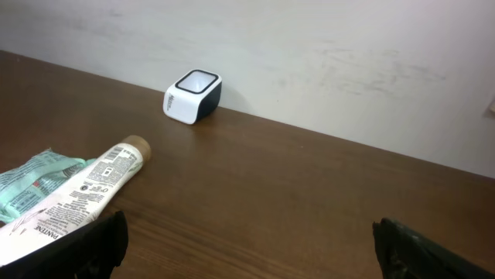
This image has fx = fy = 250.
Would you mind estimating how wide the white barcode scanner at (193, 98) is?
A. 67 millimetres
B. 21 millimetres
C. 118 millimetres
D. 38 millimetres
C
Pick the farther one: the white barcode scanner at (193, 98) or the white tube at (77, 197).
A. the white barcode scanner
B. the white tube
A
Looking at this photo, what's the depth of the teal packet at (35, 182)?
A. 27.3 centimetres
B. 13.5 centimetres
A
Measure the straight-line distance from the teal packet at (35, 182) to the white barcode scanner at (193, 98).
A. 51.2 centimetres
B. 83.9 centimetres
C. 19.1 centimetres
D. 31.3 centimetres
D
